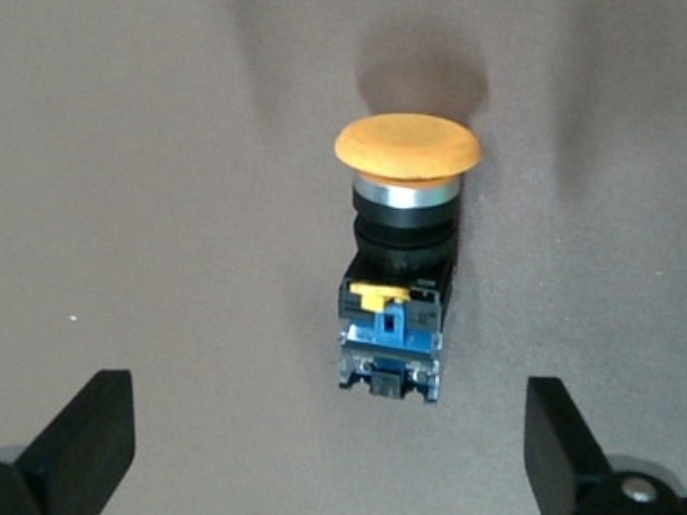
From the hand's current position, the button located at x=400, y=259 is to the right.
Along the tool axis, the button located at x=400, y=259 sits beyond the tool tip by 0.014 m.
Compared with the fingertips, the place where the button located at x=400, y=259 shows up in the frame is higher.
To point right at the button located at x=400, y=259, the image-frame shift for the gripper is up.
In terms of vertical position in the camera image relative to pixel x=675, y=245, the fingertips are further down.
